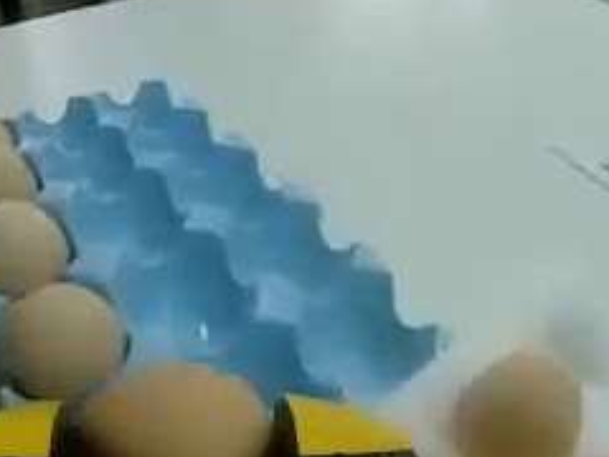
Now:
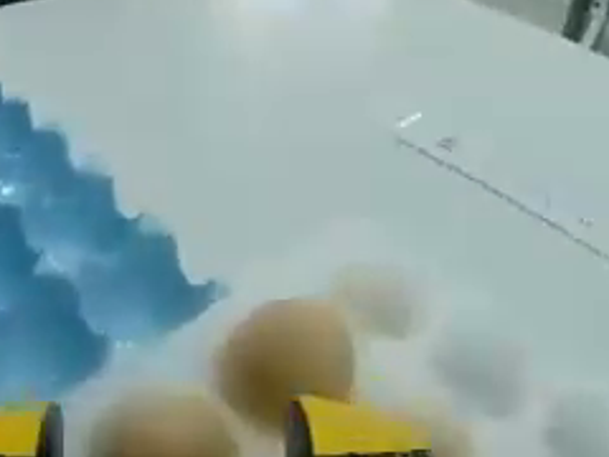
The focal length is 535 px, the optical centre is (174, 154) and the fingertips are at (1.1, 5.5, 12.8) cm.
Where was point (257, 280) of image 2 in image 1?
[478, 327]
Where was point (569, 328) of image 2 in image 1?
out of view
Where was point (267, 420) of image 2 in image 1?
out of view
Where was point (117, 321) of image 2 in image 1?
[344, 370]
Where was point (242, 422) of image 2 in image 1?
out of view
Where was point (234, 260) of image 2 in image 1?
[444, 297]
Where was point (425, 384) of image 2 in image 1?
out of view
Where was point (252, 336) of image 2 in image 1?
[496, 394]
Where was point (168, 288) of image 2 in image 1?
[386, 330]
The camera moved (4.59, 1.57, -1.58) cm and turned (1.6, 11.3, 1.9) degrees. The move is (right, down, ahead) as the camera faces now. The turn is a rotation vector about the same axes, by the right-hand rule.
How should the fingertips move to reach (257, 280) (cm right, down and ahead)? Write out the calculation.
Match in image 1: (478, 327)
Lens distortion: too large to triangulate
Depth ≈ 20.2 cm
Right of the camera ≈ 3.2 cm
Down from the camera ≈ 4.9 cm
From the fingertips = (right, down, depth) − fingertips = (3.2, 4.9, 20.2) − (1.1, 5.5, 12.8) = (2.1, -0.6, 7.4) cm
Would closing now pinch that exact spot? no
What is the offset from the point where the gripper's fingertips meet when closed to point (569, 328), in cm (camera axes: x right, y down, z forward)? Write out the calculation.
Match in image 1: out of view, so can't triangulate
Depth ≈ 20.7 cm
Right of the camera ≈ 20.2 cm
Down from the camera ≈ 8.9 cm
From the fingertips = (right, down, depth) − fingertips = (20.2, 8.9, 20.7) − (1.1, 5.5, 12.8) = (19.1, 3.4, 7.9) cm
Would closing now pinch that exact spot? no
